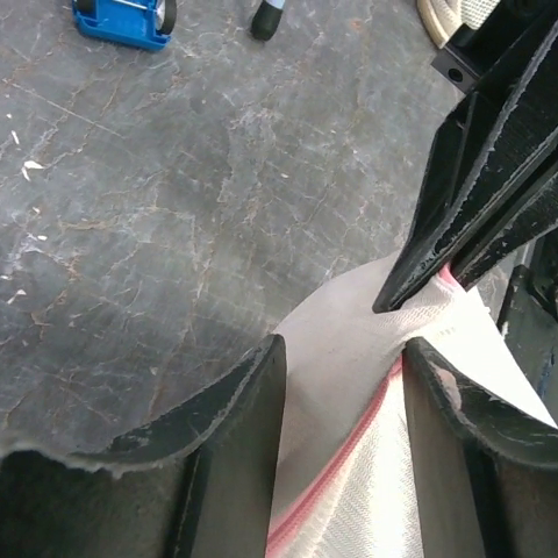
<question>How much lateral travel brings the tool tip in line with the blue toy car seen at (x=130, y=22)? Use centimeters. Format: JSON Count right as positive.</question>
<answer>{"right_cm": -13.6}</answer>
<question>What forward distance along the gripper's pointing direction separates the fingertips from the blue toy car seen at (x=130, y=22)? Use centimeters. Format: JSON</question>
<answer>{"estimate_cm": 24.9}</answer>
